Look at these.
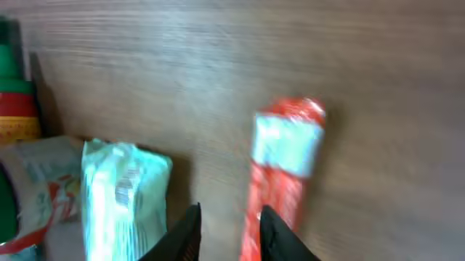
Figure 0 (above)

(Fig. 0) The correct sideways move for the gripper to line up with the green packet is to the left.
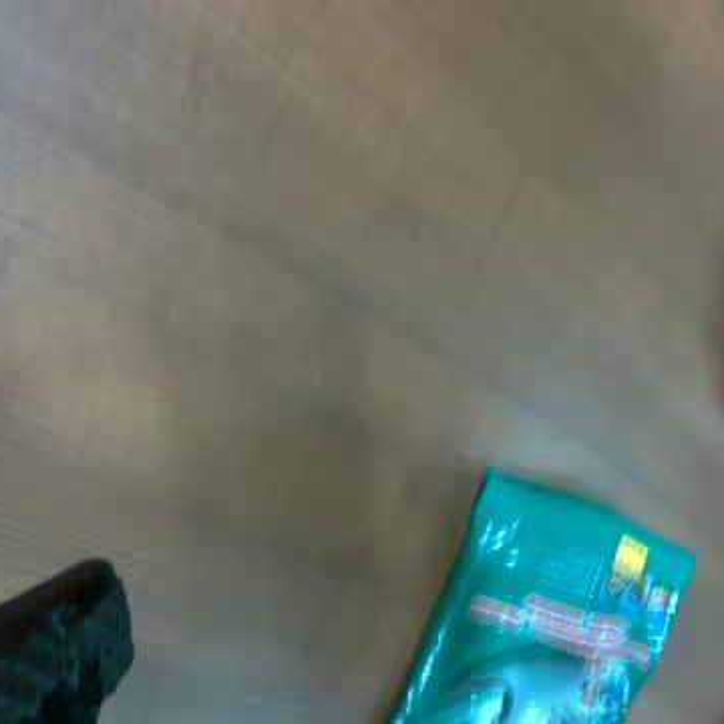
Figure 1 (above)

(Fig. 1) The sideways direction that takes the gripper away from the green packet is left.
